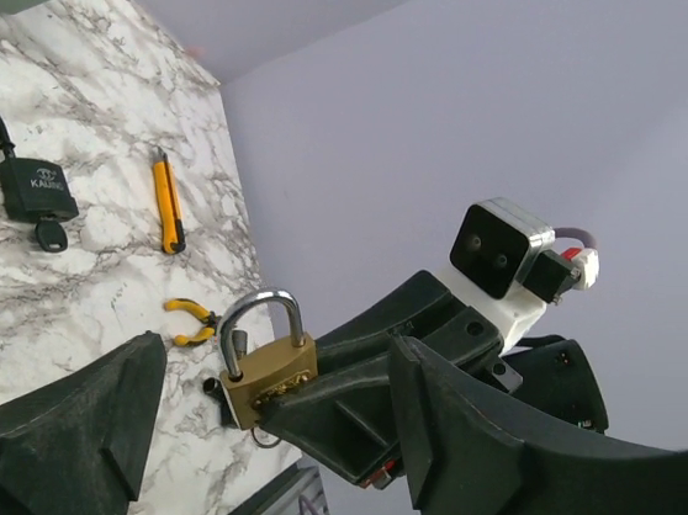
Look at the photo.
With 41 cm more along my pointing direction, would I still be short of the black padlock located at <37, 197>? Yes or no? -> no
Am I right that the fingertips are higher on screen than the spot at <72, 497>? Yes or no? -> Yes.
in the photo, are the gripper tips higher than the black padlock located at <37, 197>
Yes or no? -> No.
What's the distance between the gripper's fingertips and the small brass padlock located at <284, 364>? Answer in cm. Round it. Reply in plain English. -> The small brass padlock located at <284, 364> sits 3 cm from the gripper's fingertips.
